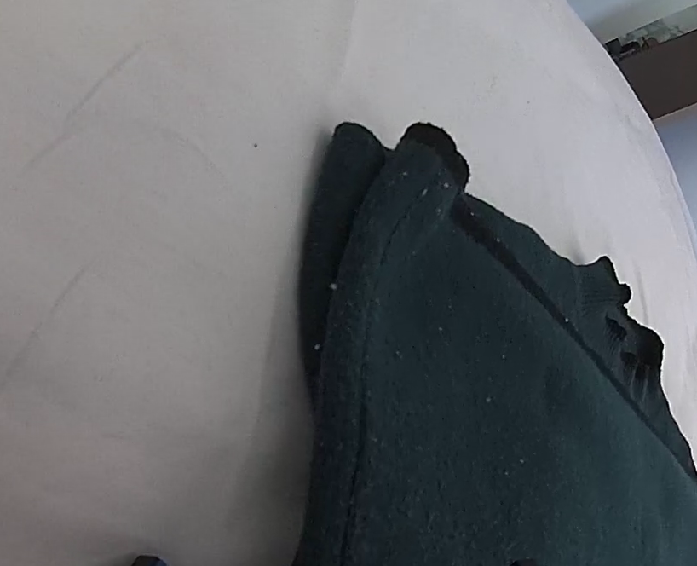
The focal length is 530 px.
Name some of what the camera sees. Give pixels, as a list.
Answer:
- dark green knitted garment [464,475]

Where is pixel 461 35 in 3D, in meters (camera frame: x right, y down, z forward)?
(0.077, -0.179, 0.334)

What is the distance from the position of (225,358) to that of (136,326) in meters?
0.024

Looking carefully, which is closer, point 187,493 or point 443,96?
point 187,493

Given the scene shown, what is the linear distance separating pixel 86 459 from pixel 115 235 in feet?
0.174

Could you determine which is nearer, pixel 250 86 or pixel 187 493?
pixel 187 493

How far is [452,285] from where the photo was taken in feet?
0.573

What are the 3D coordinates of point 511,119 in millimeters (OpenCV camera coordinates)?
(107, -114, 329)

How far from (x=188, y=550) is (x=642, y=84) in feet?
7.981

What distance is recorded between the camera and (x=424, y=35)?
290 millimetres

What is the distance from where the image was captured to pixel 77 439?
0.093 metres

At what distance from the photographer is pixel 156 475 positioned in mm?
101

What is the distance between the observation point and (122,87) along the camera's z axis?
5.27 inches

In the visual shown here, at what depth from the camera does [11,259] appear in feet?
0.319

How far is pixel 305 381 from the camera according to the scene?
0.451 ft

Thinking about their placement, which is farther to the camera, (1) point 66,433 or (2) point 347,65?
(2) point 347,65

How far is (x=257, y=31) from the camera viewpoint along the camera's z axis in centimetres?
18.5

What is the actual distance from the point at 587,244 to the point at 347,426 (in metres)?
0.292
